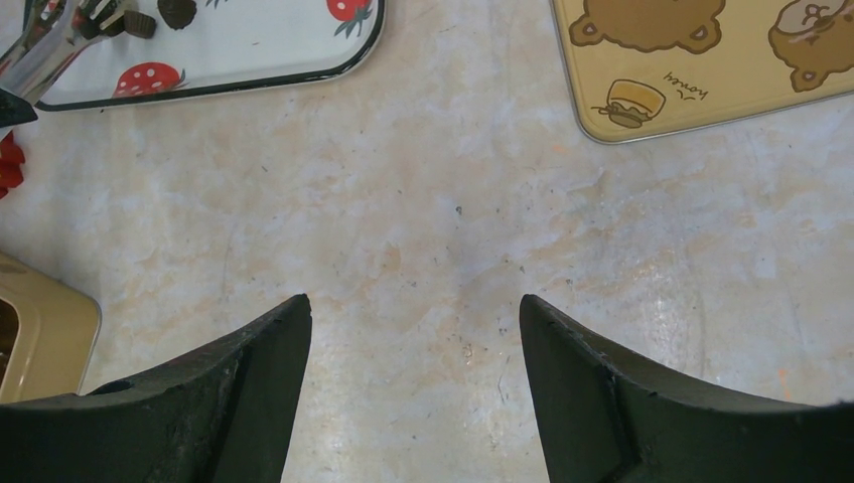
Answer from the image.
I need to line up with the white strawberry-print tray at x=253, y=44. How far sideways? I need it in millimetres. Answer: Left: 133 millimetres.
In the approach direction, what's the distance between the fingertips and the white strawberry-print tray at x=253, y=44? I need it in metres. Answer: 0.262 metres.
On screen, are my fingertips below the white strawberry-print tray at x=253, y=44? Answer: Yes.
